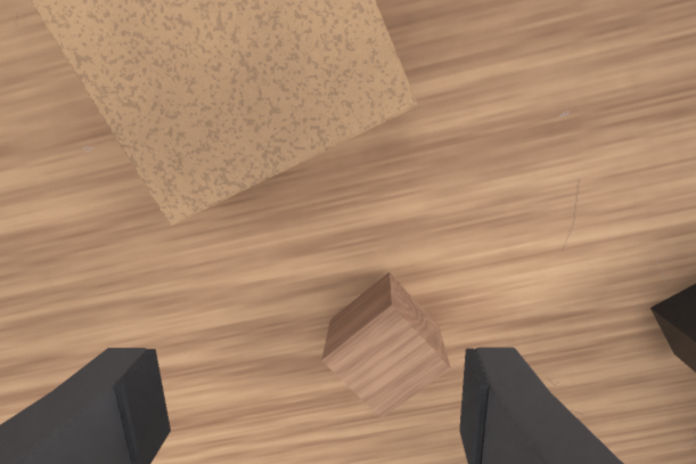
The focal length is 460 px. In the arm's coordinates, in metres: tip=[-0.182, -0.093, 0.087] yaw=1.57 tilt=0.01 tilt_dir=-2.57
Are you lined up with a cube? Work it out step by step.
Cube: at (385, 347)
Spot straight below the gripper: (341, 261)
Offset right in the image ≈ 0.017 m
Offset up in the image ≈ -0.020 m
Image right, in the arm's axes = (cos(yaw), sin(yaw)) = (cos(1.57), sin(1.57)) = (0.001, 1.000)
Image up, in the arm's axes = (-sin(yaw), cos(yaw)) = (-1.000, 0.001)
Move = offset right × image right + offset up × image up = 0.017 × (0.001, 1.000) + (-0.020) × (-1.000, 0.001) = (0.020, 0.017) m
Target = tip + move = (-0.182, -0.093) + (0.020, 0.017) = (-0.162, -0.076) m
Length of the move = √(0.020² + 0.017²) = 0.026 m
Lined up (within 0.02 m)? 0.026 ≥ 0.02, so no
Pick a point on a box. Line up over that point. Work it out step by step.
Box: at (227, 80)
Spot straight below the gripper: (341, 261)
Offset right in the image ≈ -0.028 m
Offset up in the image ≈ 0.067 m
Image right, in the arm's axes = (cos(yaw), sin(yaw)) = (cos(1.57), sin(1.57)) = (0.001, 1.000)
Image up, in the arm's axes = (-sin(yaw), cos(yaw)) = (-1.000, 0.001)
Move = offset right × image right + offset up × image up = -0.028 × (0.001, 1.000) + 0.067 × (-1.000, 0.001) = (-0.067, -0.028) m
Target = tip + move = (-0.182, -0.093) + (-0.067, -0.028) = (-0.249, -0.121) m
Length of the move = √((-0.067)² + (-0.028)²) = 0.073 m
Lined up to begin with (within 0.02 m)? 0.073 ≥ 0.02, so no
